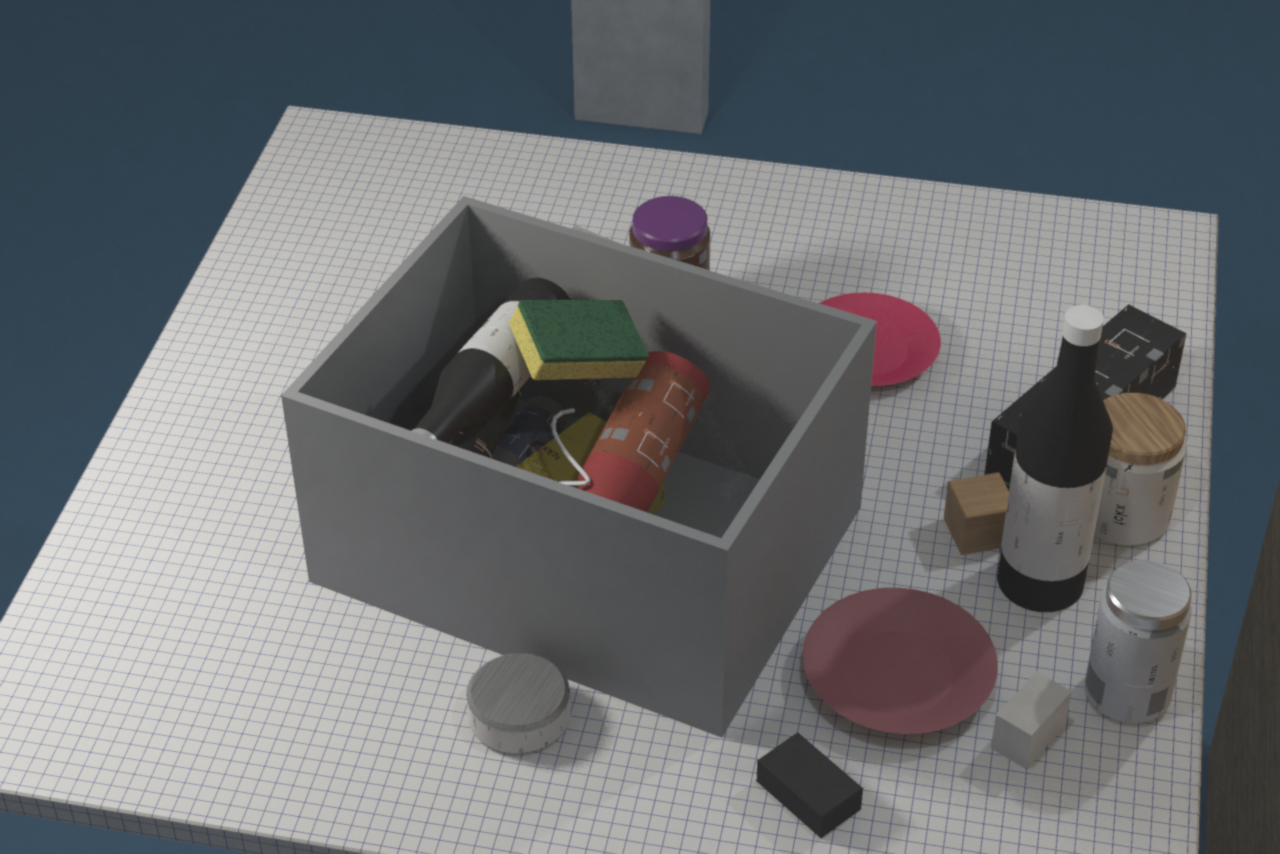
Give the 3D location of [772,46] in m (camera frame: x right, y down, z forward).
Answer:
(0.244, -0.700, 4.187)

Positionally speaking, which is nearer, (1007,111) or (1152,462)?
(1152,462)

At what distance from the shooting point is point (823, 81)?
13.458ft

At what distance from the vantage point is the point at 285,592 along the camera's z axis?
1.99 meters

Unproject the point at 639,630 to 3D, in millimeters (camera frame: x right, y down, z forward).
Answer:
(0, 164, 1830)

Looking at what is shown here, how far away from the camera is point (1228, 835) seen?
2644 mm

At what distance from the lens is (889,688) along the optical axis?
6.241ft

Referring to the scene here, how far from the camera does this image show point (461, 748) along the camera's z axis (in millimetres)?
1862

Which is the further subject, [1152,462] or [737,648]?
[1152,462]

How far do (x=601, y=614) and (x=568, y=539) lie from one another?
3.11 inches

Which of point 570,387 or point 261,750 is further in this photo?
point 570,387

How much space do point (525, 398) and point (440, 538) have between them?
322 millimetres

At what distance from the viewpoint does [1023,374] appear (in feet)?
7.22

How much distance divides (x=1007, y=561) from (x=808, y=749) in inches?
10.56

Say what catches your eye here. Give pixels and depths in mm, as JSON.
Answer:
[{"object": "block", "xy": [1030, 719], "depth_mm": 1827}, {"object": "jar", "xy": [1138, 641], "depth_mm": 1806}]

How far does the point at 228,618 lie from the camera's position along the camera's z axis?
1.97 meters

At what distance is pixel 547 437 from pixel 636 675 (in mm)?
303

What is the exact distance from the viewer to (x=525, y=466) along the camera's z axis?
201.5cm
